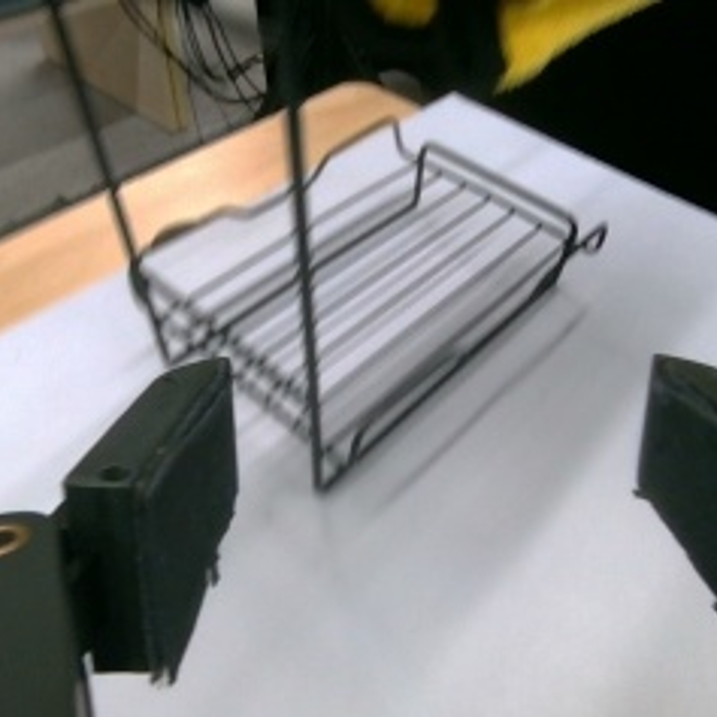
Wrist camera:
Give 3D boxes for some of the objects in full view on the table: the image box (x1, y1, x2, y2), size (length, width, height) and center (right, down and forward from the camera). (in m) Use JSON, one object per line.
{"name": "black wire rack", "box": [139, 124, 608, 490], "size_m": [0.261, 0.183, 0.127], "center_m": [0.005, -0.097, 0.336]}

